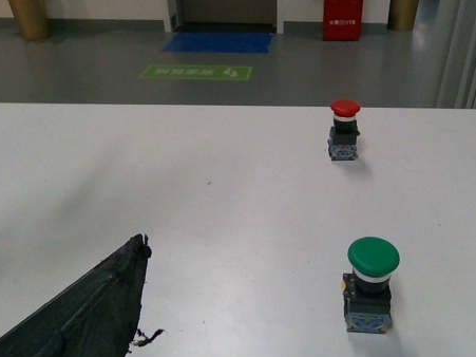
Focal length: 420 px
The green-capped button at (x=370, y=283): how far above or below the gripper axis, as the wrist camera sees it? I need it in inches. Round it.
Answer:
down 6 inches
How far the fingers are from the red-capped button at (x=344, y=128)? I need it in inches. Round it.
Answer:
18 inches
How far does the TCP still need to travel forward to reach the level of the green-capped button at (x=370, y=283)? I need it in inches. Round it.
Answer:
5 inches
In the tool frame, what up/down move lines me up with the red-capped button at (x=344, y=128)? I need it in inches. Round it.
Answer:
down 7 inches
